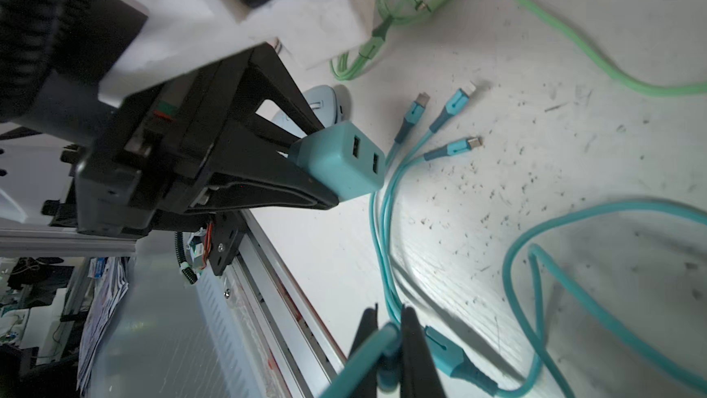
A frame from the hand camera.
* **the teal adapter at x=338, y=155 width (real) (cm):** 3.4
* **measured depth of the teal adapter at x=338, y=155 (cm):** 13.8
